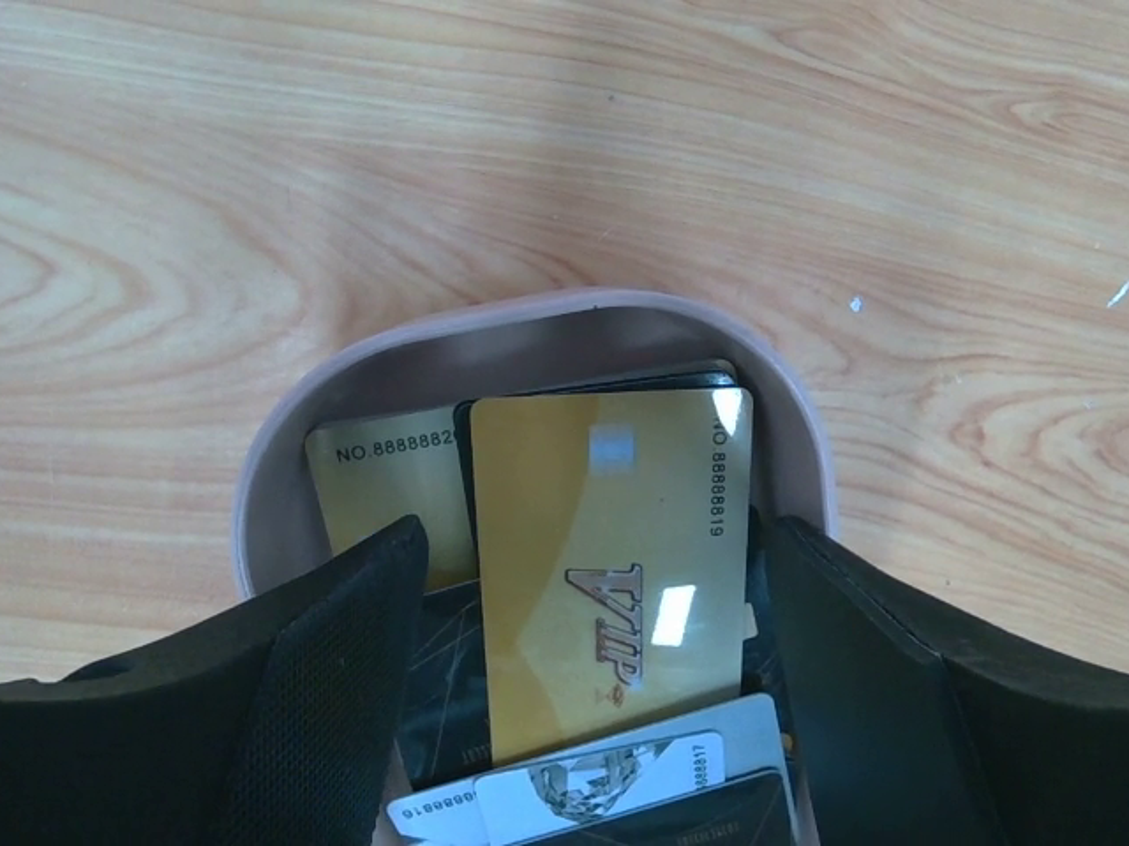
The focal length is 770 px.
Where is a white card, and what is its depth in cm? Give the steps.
Pixel: (554, 794)
Opposite edges: (482, 813), (724, 751)
Apparent size = √((724 - 482)² + (813 - 751)²) = 250 px
True size ≈ 5.2 cm
Depth = focal length · true size / apparent size = 770 · 5.2 / 250 = 16.0 cm
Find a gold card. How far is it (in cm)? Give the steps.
Pixel: (613, 471)
Opposite edges: (481, 582), (744, 568)
Apparent size = √((744 - 481)² + (582 - 568)²) = 263 px
True size ≈ 5.1 cm
Depth = focal length · true size / apparent size = 770 · 5.1 / 263 = 14.9 cm
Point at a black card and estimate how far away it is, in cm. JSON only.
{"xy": [736, 815], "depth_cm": 16.4}
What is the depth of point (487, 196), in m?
0.155
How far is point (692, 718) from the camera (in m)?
0.156
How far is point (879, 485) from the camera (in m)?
0.181
